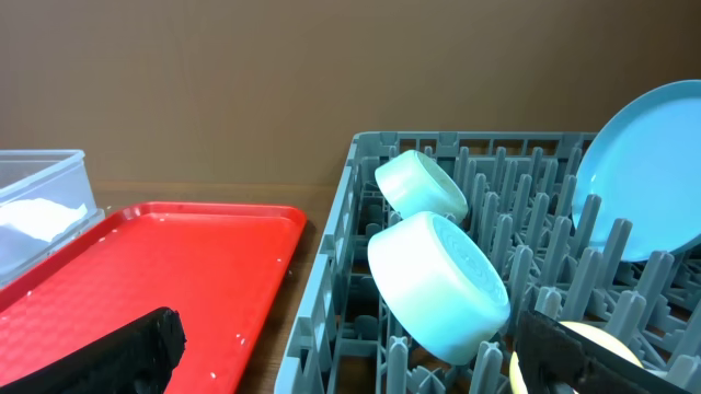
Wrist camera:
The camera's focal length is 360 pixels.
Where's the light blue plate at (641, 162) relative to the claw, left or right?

right

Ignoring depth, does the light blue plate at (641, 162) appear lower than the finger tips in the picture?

no

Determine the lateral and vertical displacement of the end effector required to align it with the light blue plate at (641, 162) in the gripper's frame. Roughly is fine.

13 inches to the right, 2 inches down

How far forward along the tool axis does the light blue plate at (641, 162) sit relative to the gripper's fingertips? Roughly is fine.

~12 inches

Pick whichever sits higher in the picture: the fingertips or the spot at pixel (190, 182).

the spot at pixel (190, 182)

